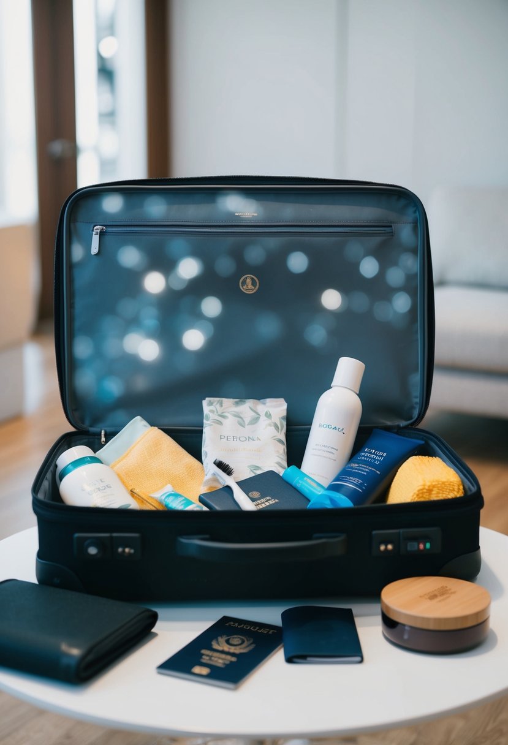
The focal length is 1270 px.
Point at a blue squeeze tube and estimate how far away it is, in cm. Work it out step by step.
Position in the image: (368, 469)
Opposite edges: (310, 506), (414, 438)
Size in pixels = sqrt((414 - 310)**2 + (506 - 438)**2) = 124 px
Real size ~ 14.0 cm
Depth = focal length * real size / size in pixels = 1270 * 14.0 / 124 = 143.4 cm
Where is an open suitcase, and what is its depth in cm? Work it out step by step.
Position in the image: (245, 351)
Opposite edges: (223, 176), (271, 597)
Size in pixels = sqrt((271 - 223)**2 + (597 - 176)**2) = 424 px
Real size ~ 51.8 cm
Depth = focal length * real size / size in pixels = 1270 * 51.8 / 424 = 155.2 cm
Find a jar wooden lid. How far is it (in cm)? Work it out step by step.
Position in the image: (435, 603)
Opposite edges: (380, 600), (489, 606)
Size in pixels = sqrt((489 - 380)**2 + (606 - 600)**2) = 109 px
Real size ~ 10.5 cm
Depth = focal length * real size / size in pixels = 1270 * 10.5 / 109 = 122.3 cm
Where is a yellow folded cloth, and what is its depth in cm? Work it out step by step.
Position in the image: (159, 468)
Opposite edges: (116, 459), (203, 478)
Size in pixels = sqrt((203 - 116)**2 + (478 - 459)**2) = 89 px
Real size ~ 10.3 cm
Depth = focal length * real size / size in pixels = 1270 * 10.3 / 89 = 147.0 cm
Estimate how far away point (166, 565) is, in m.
1.274
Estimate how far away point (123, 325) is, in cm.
154.6
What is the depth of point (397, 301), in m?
1.543
